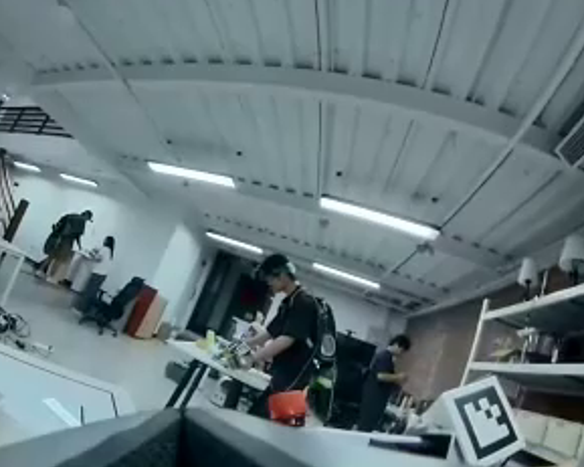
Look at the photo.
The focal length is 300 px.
Relative to the camera, is the spot at pixel (217, 322) farther off than the spot at pixel (328, 172)?
yep

How much distance separates the camera from the spot at pixel (195, 314)?
4.61 m

Estimate the camera's range to the spot at pixel (229, 300).
4.82 m

Depth to the spot at pixel (364, 332), please.
5.31 m

What depth would a depth sensor at the camera report for the spot at pixel (11, 43)?
2.14 m

Give the depth of the spot at pixel (51, 98) relative to the camera.
2.88 m

